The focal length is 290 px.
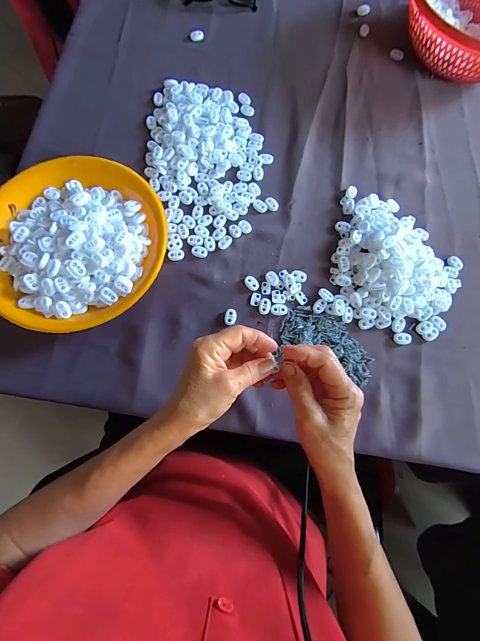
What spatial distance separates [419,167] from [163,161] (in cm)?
39.9

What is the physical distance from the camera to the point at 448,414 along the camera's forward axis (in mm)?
373

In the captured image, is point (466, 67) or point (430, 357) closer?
point (430, 357)

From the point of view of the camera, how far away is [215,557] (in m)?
0.262

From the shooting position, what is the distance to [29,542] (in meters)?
0.247

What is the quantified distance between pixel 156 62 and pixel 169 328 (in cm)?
46.1

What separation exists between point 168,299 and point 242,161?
0.242 meters

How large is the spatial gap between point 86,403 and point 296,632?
0.310 meters

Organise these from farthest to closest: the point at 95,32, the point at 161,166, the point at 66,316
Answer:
the point at 95,32
the point at 161,166
the point at 66,316

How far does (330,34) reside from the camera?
1.692 feet

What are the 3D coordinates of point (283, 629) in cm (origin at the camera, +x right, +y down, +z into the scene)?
(3.3, 23.4, 22.1)

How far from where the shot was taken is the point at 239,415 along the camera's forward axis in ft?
1.196

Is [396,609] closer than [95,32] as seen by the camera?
Yes

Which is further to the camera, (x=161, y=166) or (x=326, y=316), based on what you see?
(x=161, y=166)

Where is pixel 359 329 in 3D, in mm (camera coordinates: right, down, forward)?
(163, 12, 397)

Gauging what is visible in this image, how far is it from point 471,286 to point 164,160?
1.593 ft

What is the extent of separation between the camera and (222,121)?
0.454 metres

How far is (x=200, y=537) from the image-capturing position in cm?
27.6

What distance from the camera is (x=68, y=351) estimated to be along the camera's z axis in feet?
1.259

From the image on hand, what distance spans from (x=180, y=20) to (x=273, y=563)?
32.11 inches

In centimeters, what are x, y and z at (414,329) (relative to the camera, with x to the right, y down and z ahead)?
(23.7, 1.2, 39.6)

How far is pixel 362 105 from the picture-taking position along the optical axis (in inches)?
19.05

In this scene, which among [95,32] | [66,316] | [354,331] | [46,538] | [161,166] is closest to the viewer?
[46,538]
